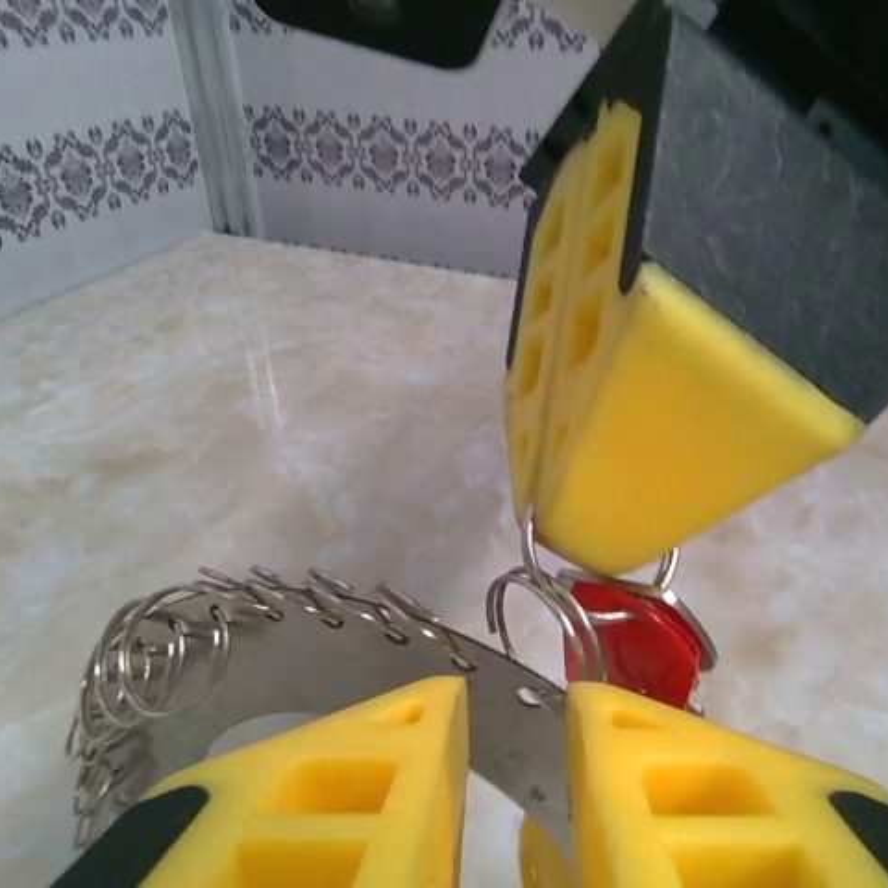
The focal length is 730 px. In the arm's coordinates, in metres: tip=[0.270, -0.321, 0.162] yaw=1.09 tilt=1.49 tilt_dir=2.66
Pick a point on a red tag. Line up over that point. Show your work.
Red tag: pixel (653, 652)
Spot straight below the gripper: (512, 810)
Offset right in the image ≈ 0.019 m
Offset up in the image ≈ 0.012 m
Image right, in the arm's axes = (cos(yaw), sin(yaw)) = (cos(1.09), sin(1.09)) = (0.462, 0.887)
Image up, in the arm's axes = (-sin(yaw), cos(yaw)) = (-0.887, 0.462)
Move = offset right × image right + offset up × image up = 0.019 × (0.462, 0.887) + 0.012 × (-0.887, 0.462) = (-0.002, 0.022) m
Target = tip + move = (0.270, -0.321) + (-0.002, 0.022) = (0.268, -0.299) m
Length of the move = √((-0.002)² + 0.022²) = 0.022 m
Lined up already (within 0.02 m)? 0.022 ≥ 0.02, so no
